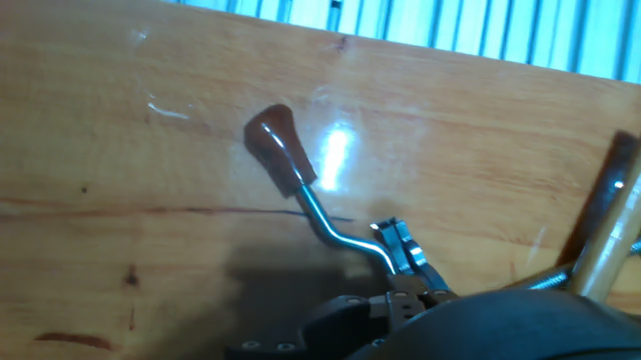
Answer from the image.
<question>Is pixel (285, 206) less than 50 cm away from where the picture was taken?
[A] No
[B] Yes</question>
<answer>[B]</answer>
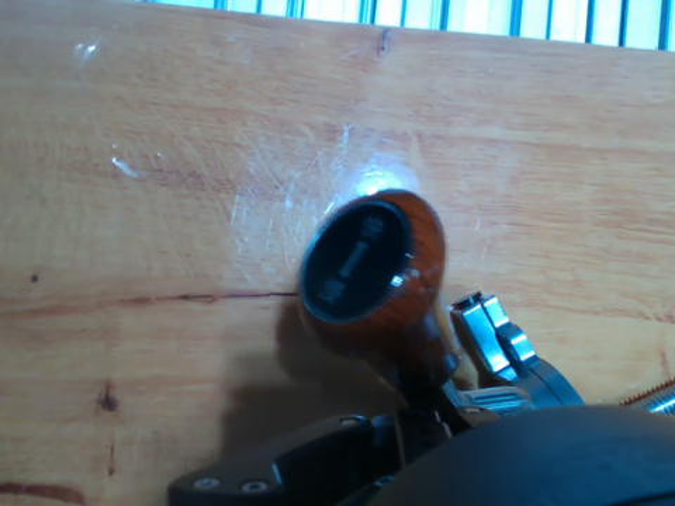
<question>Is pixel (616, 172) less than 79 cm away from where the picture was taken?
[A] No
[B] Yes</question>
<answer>[B]</answer>
